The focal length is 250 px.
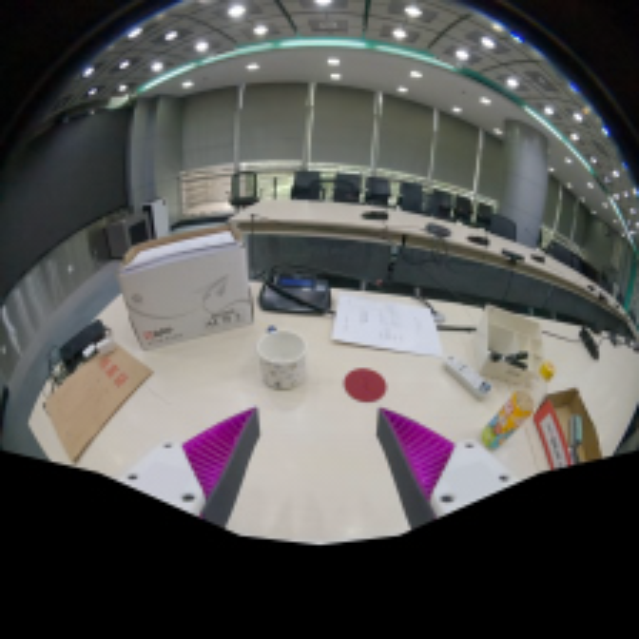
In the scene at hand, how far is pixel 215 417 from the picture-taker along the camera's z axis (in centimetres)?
41.2

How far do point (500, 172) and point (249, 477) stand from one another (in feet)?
24.53

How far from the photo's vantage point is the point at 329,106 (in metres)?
3.59

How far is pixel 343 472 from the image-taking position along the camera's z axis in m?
0.35

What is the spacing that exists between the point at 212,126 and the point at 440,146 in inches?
194.45

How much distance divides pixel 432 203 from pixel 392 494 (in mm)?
5514

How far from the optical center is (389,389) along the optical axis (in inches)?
19.55

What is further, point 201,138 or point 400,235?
point 201,138

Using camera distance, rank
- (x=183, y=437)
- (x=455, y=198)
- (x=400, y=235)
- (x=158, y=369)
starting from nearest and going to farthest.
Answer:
(x=183, y=437)
(x=158, y=369)
(x=400, y=235)
(x=455, y=198)

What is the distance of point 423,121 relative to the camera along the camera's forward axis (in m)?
3.74

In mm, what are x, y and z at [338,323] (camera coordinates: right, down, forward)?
(48, 13, 651)

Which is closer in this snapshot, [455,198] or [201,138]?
[201,138]

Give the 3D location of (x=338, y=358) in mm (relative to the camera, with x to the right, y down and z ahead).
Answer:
(42, 90, 567)

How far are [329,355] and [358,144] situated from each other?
203.30 inches

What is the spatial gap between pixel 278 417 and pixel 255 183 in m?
4.84

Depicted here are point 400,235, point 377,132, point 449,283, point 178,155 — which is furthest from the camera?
point 377,132

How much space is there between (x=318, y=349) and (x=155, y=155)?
183.00 inches

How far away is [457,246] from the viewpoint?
1622 mm

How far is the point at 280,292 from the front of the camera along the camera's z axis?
709 millimetres

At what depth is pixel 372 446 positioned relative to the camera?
388 mm

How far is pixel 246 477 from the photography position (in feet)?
1.06

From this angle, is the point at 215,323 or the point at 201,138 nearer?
the point at 215,323

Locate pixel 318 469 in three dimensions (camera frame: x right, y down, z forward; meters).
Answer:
(-0.003, 0.243, 0.350)
